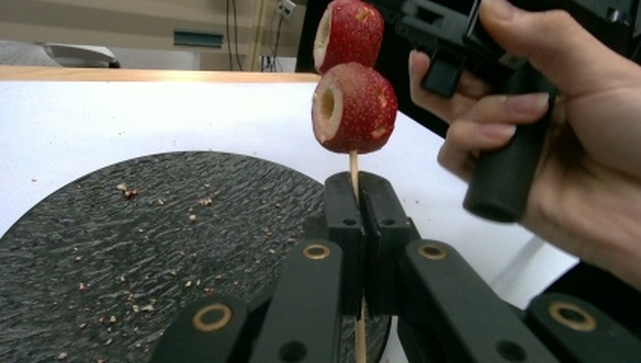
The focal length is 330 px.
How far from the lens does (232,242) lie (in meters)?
0.214

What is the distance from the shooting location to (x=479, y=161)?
14.7 centimetres

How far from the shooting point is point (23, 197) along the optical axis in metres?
0.211

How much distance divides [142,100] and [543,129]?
37.0cm

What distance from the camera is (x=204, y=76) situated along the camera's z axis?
1.555 ft

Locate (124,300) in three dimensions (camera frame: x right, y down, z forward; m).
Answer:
(-0.098, 0.060, 0.163)

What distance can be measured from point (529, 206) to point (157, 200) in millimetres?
216

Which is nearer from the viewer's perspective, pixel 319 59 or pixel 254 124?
pixel 319 59

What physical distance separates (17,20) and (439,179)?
147.3 cm

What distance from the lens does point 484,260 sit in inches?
11.11

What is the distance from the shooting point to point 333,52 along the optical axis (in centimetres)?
10.3

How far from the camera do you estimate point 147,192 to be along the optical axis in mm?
223

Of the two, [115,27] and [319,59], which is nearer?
[319,59]

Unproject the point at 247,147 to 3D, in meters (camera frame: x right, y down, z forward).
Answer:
(-0.074, -0.034, 0.334)

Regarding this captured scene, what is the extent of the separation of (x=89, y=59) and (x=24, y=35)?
1.459 ft

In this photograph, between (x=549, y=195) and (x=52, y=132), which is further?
(x=52, y=132)

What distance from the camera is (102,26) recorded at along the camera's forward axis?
3.954 feet

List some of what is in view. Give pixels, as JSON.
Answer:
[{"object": "thin skewer", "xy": [353, 164]}]
